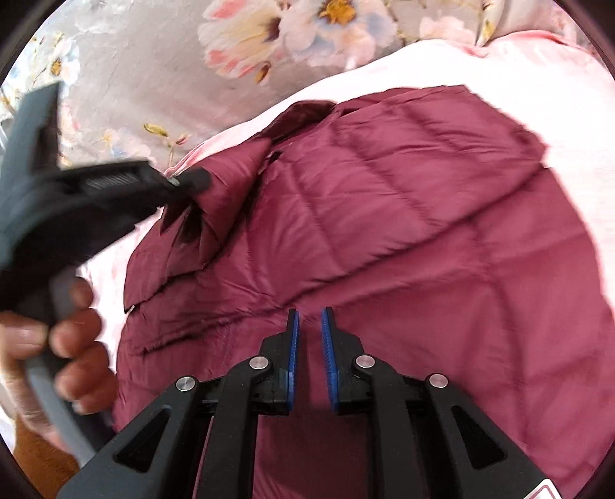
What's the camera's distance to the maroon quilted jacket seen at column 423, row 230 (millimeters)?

121 millimeters.

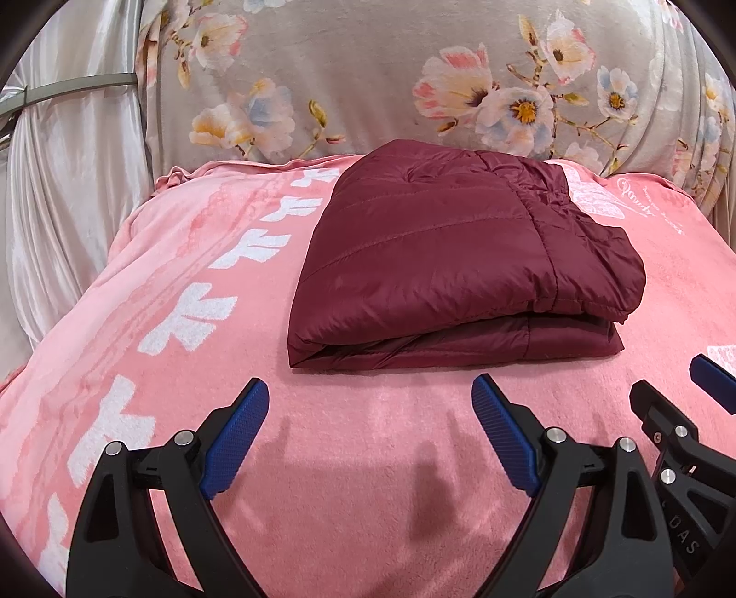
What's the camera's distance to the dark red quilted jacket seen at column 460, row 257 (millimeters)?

148 millimeters.

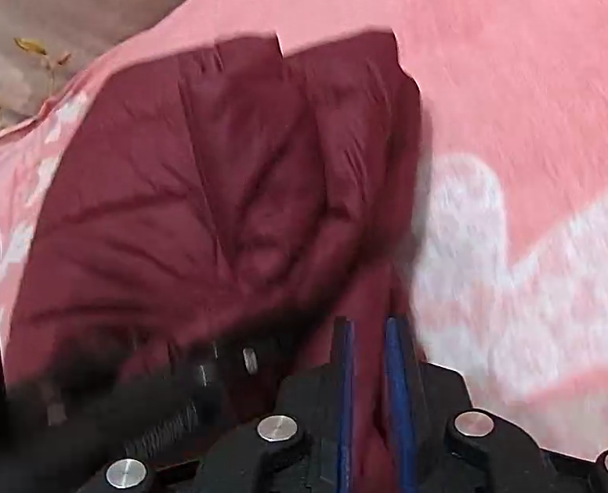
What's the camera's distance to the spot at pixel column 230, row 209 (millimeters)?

213 millimeters.

